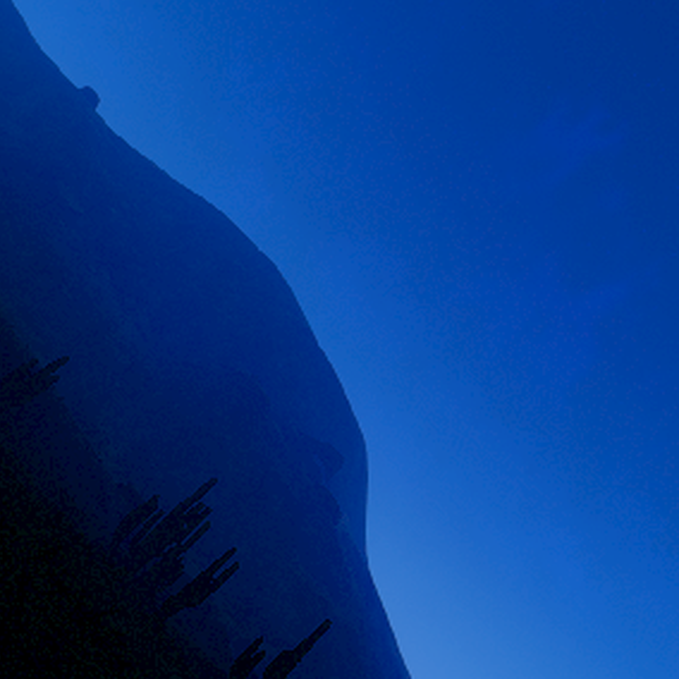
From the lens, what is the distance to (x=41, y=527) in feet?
61.0

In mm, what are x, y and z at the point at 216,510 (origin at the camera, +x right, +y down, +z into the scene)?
(-10828, 15186, 65537)

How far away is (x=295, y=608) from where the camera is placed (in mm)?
62068

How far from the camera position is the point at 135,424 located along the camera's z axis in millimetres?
67179

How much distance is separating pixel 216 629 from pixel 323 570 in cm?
3107

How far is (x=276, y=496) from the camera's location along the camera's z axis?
242 ft

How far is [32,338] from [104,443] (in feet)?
33.7

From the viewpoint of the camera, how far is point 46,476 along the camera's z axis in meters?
37.4

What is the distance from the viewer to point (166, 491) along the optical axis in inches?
2460

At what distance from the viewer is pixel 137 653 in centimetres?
1596

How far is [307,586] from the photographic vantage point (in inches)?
2569

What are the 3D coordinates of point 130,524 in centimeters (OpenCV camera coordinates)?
(-906, 813, 3240)

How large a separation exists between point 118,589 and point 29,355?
33972 mm

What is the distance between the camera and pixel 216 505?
2596 inches

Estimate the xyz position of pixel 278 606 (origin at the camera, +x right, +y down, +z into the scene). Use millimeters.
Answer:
(-5145, 22231, 61478)

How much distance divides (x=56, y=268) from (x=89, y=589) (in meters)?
59.7

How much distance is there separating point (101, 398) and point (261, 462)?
60.6 ft

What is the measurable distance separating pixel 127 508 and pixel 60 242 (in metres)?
40.3
